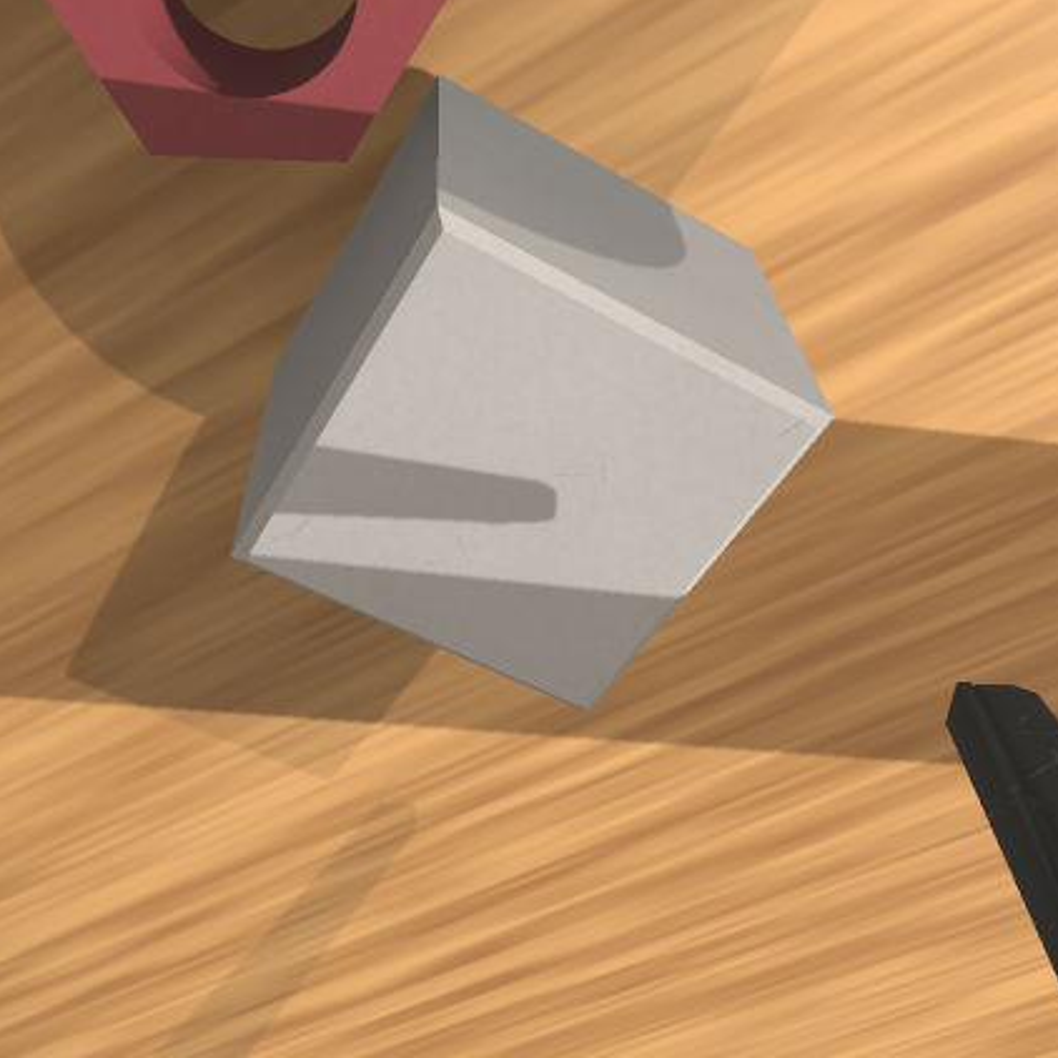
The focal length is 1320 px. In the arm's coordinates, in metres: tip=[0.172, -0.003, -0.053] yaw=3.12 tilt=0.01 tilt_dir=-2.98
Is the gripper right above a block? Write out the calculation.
Block: pixel (522, 407)
Spot straight below the gripper: (444, 538)
Gap right in the image ~ 0.007 m
Gap up in the image ~ 0.013 m
Image right, in the arm's axes = (cos(yaw), sin(yaw)) = (cos(3.12), sin(3.12)) = (-1.000, 0.022)
Image up, in the arm's axes = (-sin(yaw), cos(yaw)) = (-0.022, -1.000)
Move = gap right * image right + gap up * image up = 0.007 * (-1.000, 0.022) + 0.013 * (-0.022, -1.000) = (-0.007, -0.013) m
Target = tip + move = (0.172, -0.003) + (-0.007, -0.013) = (0.165, -0.016) m
Distance to move = sqrt((-0.007)**2 + (-0.013)**2) = 0.015 m
Lined up (within 0.02 m)? 0.015 < 0.02, so yes
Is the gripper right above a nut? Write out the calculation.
Nut: pixel (214, 73)
Spot straight below the gripper: (444, 538)
Gap right in the image ~ -0.022 m
Gap up in the image ~ 0.034 m
Image right, in the arm's axes = (cos(yaw), sin(yaw)) = (cos(3.12), sin(3.12)) = (-1.000, 0.022)
Image up, in the arm's axes = (-sin(yaw), cos(yaw)) = (-0.022, -1.000)
Move = gap right * image right + gap up * image up = -0.022 * (-1.000, 0.022) + 0.034 * (-0.022, -1.000) = (0.021, -0.034) m
Target = tip + move = (0.172, -0.003) + (0.021, -0.034) = (0.193, -0.037) m
Distance to move = sqrt(0.021**2 + (-0.034)**2) = 0.040 m
Lined up (within 0.02 m)? 0.040 >= 0.02, so no
